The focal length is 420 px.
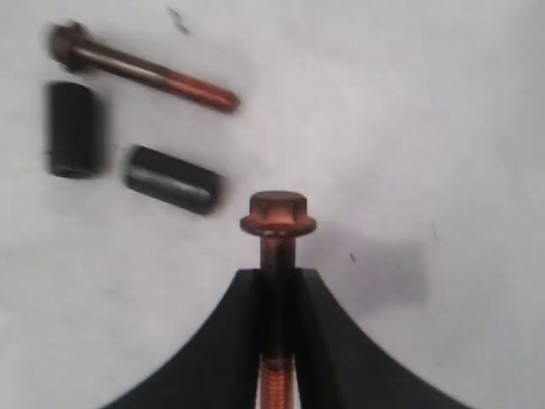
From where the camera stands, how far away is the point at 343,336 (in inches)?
3.19

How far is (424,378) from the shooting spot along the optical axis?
0.145 meters

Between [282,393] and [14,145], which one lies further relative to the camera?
[14,145]

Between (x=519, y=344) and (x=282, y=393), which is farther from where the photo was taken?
(x=519, y=344)

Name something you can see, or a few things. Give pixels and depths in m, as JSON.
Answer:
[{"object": "copper bolt", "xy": [278, 223], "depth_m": 0.102}]

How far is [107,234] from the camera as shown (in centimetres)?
15.0

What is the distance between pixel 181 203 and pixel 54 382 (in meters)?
0.075

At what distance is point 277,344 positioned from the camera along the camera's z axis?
10.6 cm

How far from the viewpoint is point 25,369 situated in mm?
146

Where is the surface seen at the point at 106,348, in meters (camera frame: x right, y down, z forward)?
(-0.057, 0.056, 0.147)

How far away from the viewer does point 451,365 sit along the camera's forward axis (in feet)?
0.477

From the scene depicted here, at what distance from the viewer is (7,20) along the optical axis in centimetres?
15.7

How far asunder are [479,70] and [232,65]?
0.289 ft

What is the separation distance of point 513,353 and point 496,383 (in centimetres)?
1.2

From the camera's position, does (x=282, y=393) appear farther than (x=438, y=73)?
No

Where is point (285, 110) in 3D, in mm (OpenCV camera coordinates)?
(5, -28, 152)

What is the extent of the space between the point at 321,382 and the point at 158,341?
0.094m

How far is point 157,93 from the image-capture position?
0.153 metres
